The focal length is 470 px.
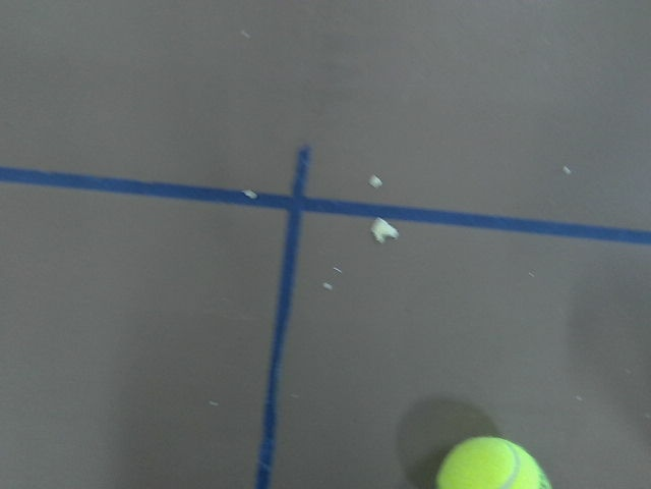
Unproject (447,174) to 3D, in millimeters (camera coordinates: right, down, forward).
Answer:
(84, -50, 326)

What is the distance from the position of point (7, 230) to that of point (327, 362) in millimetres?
229

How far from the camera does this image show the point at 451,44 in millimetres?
325

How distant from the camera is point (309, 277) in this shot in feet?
1.055

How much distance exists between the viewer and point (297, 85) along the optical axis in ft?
1.048

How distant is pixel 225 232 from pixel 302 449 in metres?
0.157

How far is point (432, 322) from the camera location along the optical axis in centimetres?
32.7

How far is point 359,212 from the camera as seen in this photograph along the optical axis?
32.3 cm

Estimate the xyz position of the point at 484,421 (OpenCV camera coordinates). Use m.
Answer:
(0.111, 0.122, 0.329)

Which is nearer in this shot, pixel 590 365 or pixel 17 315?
pixel 17 315

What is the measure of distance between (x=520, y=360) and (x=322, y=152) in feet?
0.654

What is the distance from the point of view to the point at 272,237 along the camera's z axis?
1.049 ft

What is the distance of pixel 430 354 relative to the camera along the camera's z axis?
0.327 meters

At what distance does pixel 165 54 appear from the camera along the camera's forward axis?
0.314m

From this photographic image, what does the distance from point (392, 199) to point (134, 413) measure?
226 millimetres
